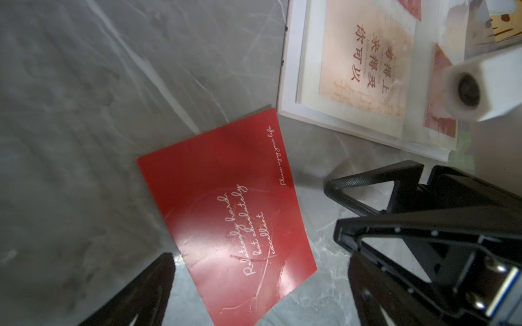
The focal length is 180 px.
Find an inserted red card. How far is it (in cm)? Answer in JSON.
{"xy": [218, 179], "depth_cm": 12.0}
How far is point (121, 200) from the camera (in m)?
0.094
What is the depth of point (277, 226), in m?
0.149
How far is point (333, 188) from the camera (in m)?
0.172
